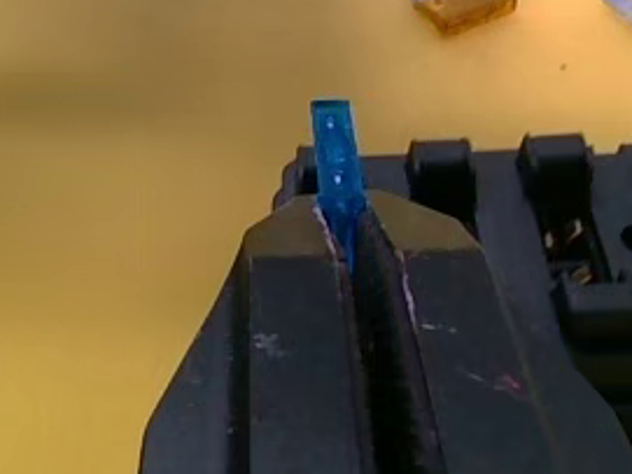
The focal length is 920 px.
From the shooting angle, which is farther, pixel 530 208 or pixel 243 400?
pixel 530 208

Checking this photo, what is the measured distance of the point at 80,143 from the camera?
0.171 m

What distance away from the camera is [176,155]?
6.66 inches

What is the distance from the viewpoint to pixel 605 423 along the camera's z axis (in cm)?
6.7

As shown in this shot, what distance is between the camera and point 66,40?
0.192m

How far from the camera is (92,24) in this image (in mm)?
196

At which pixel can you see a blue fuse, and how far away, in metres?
(332,159), 0.101 metres

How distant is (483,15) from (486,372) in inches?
5.52

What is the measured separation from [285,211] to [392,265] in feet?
0.050

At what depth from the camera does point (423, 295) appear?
0.074 metres

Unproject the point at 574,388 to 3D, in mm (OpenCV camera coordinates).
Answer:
(19, 11, 69)

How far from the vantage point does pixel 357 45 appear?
0.191m

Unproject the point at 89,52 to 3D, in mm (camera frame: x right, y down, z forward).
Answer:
(-48, -39, 190)

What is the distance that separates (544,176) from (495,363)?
64mm

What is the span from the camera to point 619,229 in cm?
12.3
